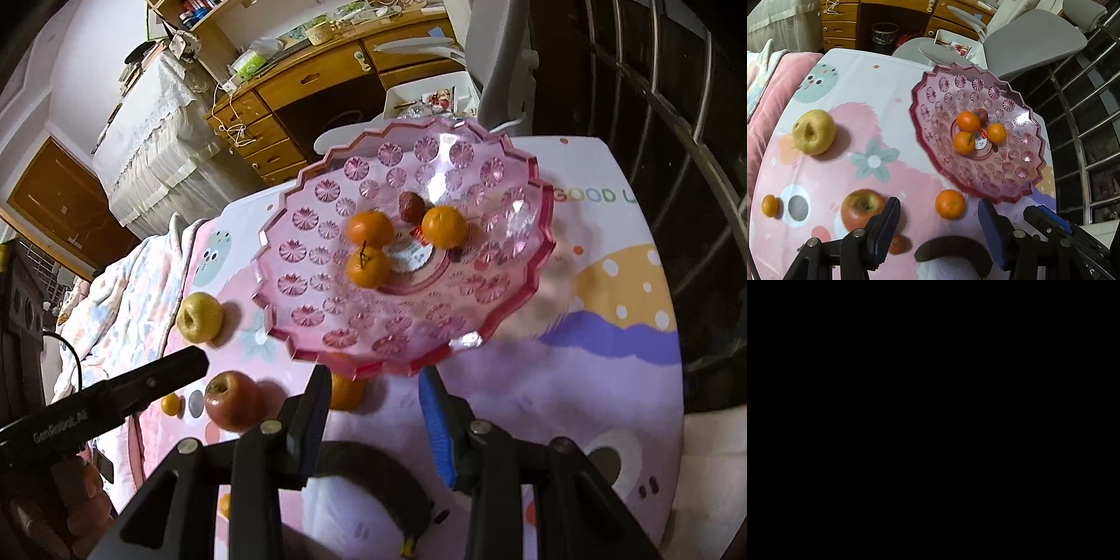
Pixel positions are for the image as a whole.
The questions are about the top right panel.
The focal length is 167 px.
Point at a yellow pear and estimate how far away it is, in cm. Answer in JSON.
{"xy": [814, 132], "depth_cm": 18.3}
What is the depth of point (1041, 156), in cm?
27.8
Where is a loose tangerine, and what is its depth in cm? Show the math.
Pixel: (950, 204)
Edge pixels: (935, 199), (964, 210)
Size in pixels = √((964 - 935)² + (210 - 199)²) = 31 px
True size ≈ 4.5 cm
Distance from the camera = focal length · true size / size in pixels = 167 · 4.5 / 31 = 24.2 cm
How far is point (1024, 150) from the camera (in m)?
0.31
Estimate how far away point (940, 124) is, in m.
0.29
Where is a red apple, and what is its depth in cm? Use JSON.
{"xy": [861, 210], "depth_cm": 16.8}
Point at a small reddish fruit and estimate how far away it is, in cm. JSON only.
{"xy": [899, 245], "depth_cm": 19.3}
